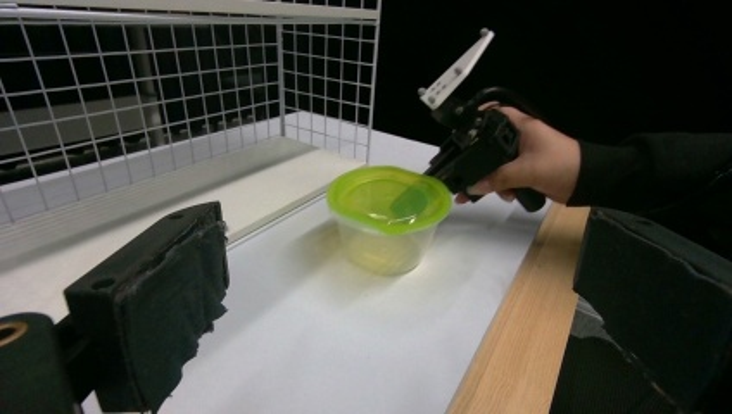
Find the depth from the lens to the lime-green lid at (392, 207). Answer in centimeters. Around 34.9 centimeters.
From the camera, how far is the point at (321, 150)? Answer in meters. It's 0.530 meters away.
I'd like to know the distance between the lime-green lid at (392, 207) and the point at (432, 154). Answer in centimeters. roughly 27.9 centimeters
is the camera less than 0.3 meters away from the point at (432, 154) no
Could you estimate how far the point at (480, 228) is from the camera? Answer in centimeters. About 40.7 centimeters from the camera.
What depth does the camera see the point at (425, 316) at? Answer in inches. Somewhere near 11.2 inches.
